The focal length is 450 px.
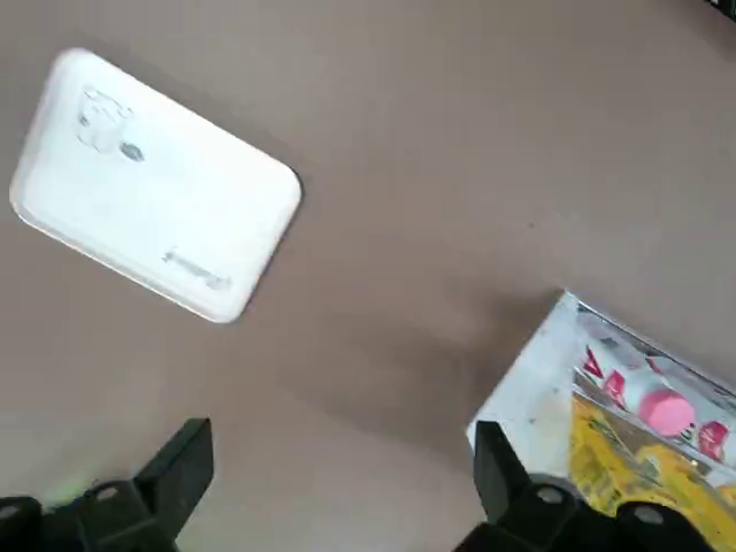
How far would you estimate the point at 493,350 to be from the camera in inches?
23.25

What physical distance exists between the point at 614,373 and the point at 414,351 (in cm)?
23.8

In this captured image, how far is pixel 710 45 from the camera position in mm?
496

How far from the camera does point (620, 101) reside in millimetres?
512

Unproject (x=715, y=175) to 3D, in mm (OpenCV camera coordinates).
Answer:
(416, -129, 531)

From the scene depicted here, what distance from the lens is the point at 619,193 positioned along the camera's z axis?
0.538m

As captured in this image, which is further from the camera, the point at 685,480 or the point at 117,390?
the point at 117,390

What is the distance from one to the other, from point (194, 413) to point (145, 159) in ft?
1.122

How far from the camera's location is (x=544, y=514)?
8.9cm

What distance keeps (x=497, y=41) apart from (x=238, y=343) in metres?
0.482

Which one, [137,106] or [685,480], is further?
[137,106]

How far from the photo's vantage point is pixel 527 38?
49.6 cm

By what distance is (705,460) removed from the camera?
51.2 cm

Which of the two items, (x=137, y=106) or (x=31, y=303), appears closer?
(x=137, y=106)

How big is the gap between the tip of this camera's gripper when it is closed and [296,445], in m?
0.515

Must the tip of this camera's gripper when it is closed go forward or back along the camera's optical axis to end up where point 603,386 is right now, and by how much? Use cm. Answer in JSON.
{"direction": "forward", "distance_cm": 30.1}

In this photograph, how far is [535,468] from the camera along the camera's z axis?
1.513ft

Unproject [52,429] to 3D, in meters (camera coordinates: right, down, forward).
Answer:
(-0.450, 0.209, 0.626)

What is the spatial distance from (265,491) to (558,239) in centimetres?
53.7

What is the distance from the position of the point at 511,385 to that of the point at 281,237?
0.351m

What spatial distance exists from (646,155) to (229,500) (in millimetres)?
726

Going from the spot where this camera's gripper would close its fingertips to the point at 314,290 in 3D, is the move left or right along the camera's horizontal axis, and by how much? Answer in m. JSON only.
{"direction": "left", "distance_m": 0.063}

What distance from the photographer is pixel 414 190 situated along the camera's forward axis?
1.769ft

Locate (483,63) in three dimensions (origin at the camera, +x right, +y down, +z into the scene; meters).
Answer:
(0.129, -0.248, 0.503)

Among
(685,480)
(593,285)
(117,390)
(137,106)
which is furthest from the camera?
(117,390)

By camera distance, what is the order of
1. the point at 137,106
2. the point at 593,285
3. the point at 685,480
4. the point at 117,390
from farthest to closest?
the point at 117,390, the point at 593,285, the point at 137,106, the point at 685,480

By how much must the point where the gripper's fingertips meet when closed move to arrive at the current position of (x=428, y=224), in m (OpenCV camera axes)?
(0.080, -0.121, 0.394)
